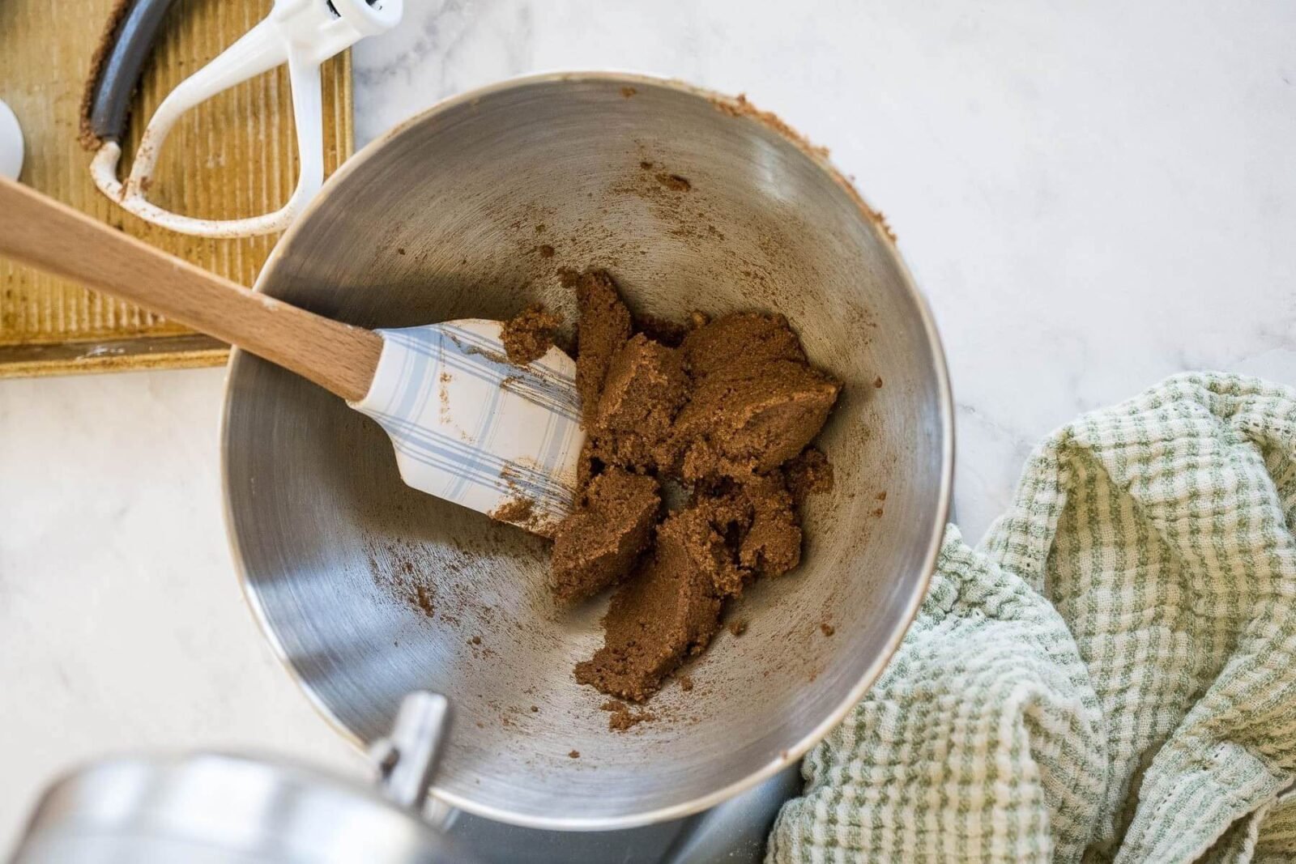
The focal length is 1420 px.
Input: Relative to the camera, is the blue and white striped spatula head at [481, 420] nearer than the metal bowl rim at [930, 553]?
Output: no
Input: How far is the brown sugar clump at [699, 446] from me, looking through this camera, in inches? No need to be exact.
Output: 17 inches
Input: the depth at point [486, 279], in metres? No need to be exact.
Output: 0.45 metres
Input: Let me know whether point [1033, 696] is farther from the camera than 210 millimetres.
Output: yes
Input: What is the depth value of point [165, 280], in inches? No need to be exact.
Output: 15 inches
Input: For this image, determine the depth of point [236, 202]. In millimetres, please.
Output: 498 millimetres
